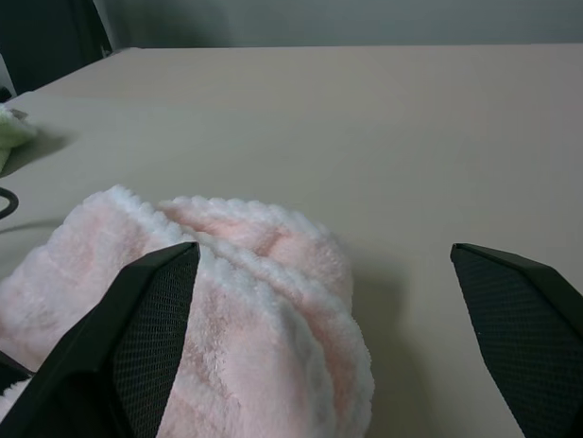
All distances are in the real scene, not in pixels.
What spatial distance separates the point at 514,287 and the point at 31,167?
17.46 inches

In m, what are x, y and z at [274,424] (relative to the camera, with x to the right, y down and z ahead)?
(-0.005, 0.062, 0.112)

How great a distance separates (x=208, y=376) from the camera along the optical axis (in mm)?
125

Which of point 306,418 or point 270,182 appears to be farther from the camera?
point 270,182

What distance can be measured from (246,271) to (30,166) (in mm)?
359

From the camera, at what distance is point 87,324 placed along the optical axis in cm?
6.3

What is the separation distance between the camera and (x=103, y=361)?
56 mm

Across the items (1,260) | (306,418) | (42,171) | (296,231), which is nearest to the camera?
(306,418)

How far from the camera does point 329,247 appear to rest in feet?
0.526

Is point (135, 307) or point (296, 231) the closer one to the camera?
point (135, 307)

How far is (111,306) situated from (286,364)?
0.066 meters

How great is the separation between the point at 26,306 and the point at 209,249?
9.3 cm

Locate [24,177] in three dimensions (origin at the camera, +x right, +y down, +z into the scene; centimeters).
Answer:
(-26.6, -4.2, 36.4)

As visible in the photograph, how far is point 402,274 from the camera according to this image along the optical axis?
192mm

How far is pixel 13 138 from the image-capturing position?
402 mm

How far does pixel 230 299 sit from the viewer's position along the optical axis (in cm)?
13.1

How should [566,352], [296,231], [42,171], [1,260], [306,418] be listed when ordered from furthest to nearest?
[42,171]
[1,260]
[296,231]
[306,418]
[566,352]

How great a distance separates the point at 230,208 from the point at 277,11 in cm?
78.7

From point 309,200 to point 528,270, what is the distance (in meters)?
0.183

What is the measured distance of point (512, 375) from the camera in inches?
3.02

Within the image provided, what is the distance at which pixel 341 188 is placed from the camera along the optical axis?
0.260 meters

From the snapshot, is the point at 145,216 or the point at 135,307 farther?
the point at 145,216

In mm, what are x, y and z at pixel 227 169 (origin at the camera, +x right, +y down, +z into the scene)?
(-53, -40, 307)
